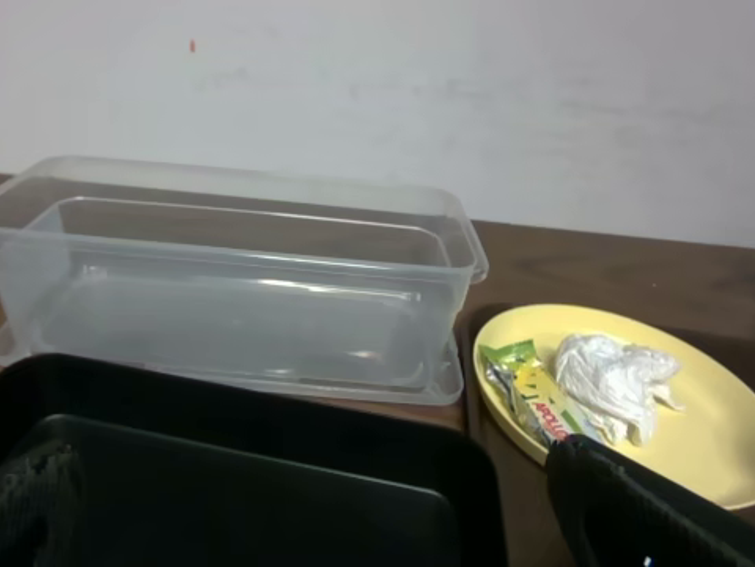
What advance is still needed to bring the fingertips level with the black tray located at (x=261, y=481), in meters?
0.136 m
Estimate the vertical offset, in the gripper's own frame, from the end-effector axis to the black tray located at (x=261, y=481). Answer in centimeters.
15.0 cm down
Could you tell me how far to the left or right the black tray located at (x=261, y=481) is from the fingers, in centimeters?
2.7 cm left
